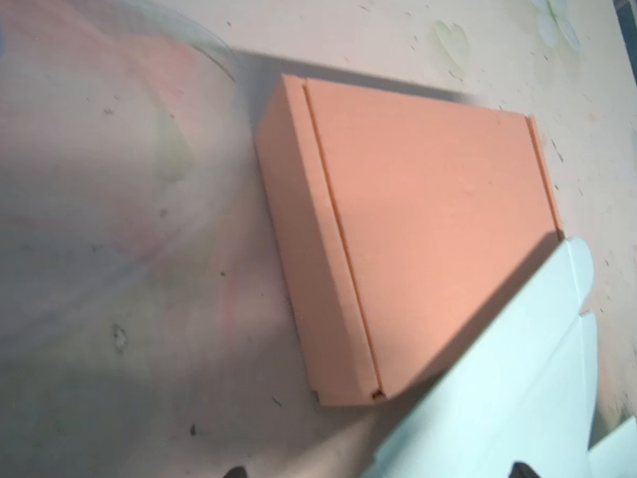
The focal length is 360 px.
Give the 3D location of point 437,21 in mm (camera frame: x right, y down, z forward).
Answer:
(83, -137, 247)

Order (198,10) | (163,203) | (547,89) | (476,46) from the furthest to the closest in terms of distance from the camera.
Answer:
(547,89), (476,46), (198,10), (163,203)

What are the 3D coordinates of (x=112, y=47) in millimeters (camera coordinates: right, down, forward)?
(-70, -62, 146)

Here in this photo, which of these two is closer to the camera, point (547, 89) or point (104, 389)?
point (104, 389)

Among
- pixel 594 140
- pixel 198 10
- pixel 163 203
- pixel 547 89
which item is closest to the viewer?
pixel 163 203

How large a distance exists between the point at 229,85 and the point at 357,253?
91mm

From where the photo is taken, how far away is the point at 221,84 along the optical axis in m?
0.161

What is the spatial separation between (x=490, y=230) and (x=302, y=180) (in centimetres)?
9.0

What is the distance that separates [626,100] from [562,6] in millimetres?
151

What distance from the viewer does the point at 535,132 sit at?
19.6 centimetres

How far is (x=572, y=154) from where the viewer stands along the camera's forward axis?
302mm

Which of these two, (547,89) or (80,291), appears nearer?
(80,291)

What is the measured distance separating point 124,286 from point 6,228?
0.032 m

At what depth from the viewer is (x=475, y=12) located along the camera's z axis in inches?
10.81

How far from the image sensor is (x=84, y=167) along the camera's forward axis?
0.132 m

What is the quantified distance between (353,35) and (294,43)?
0.130 ft

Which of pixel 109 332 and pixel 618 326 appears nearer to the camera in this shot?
pixel 109 332

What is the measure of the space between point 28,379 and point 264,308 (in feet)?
0.226

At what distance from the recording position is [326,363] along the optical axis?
12.6 centimetres

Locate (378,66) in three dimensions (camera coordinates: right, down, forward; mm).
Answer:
(36, -90, 209)

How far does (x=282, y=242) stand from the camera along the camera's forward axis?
146 mm

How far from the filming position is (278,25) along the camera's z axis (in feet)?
0.600

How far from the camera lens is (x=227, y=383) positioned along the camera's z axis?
13.2cm
